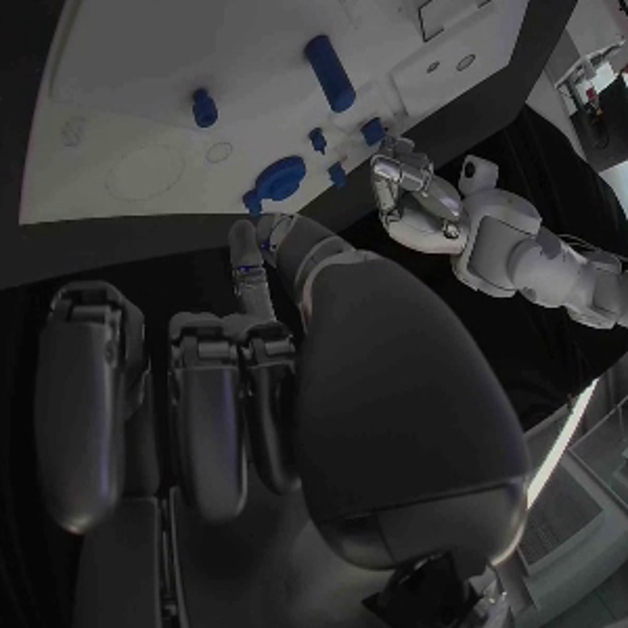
Pixel 432,55 nearer to the lens than pixel 260,34? Yes or no? -> no
depth from camera for pixel 530,310 -> 102.2 centimetres
16 centimetres: is pixel 181,220 farther than that from the camera? Yes or no? -> yes
